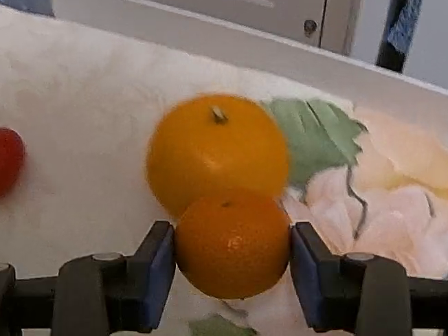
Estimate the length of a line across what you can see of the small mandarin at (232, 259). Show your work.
Real size ≈ 3.0 cm
Opposite edges: (232, 190), (232, 300)
Size in pixels = 300 - 190 = 110 px
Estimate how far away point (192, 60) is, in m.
0.283
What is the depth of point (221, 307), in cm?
19.4
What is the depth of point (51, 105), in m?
0.272
